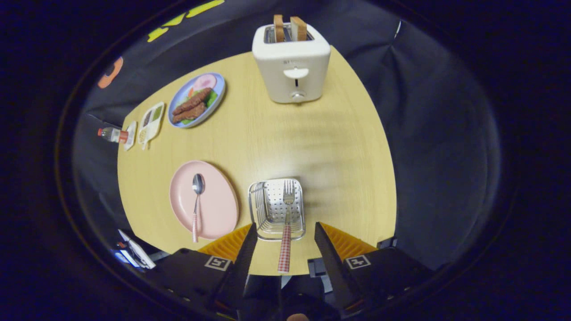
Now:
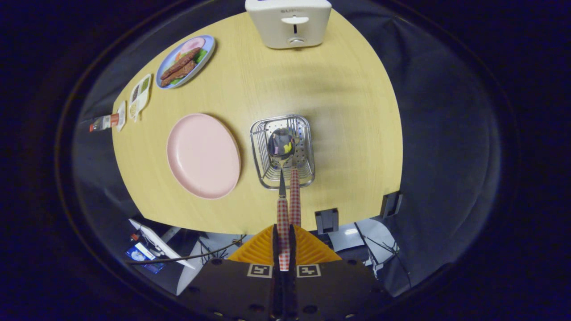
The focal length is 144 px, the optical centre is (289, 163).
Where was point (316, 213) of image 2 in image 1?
[309, 260]
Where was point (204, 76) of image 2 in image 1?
[212, 121]
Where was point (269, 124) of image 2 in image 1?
[268, 183]
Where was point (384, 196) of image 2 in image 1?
[378, 243]
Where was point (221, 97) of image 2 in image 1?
[225, 148]
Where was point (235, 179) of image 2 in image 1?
[232, 226]
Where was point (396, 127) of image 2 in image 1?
[389, 178]
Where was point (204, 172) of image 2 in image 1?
[203, 215]
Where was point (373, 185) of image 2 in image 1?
[366, 235]
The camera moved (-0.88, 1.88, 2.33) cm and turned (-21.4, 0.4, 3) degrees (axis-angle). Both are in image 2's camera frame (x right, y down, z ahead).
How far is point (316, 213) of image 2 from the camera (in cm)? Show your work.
In image 1: (309, 260)
Lens distortion: too large to triangulate
Estimated depth ≈ 32.0 cm
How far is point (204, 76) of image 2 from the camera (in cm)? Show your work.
In image 1: (212, 121)
Lens distortion: too large to triangulate
Estimated depth ≈ 22.7 cm
